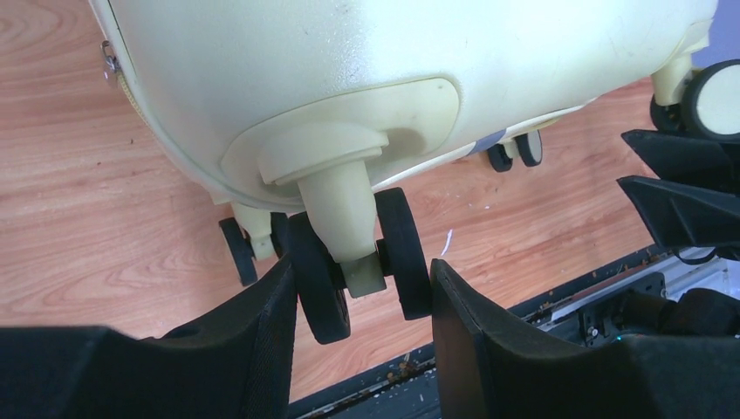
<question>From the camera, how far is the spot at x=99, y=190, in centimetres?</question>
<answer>30.4 centimetres</answer>
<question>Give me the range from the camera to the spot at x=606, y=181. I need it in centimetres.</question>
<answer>56.2 centimetres</answer>
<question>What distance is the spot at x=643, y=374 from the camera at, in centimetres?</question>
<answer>3.9 centimetres</answer>
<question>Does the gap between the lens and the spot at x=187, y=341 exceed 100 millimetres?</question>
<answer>No</answer>
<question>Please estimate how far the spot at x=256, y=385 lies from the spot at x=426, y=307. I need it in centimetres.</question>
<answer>6.6 centimetres</answer>
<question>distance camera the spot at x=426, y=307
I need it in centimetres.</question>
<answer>13.4 centimetres</answer>
